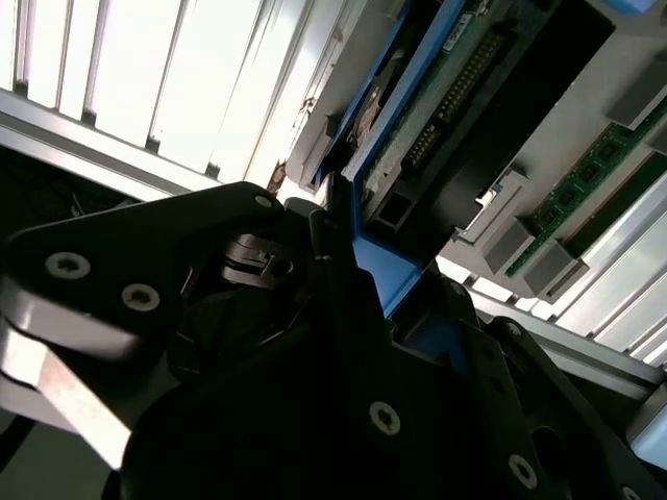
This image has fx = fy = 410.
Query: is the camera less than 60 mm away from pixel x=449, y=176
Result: no
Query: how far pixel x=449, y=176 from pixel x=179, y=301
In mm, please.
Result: ~72 mm
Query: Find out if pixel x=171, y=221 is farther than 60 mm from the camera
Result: yes
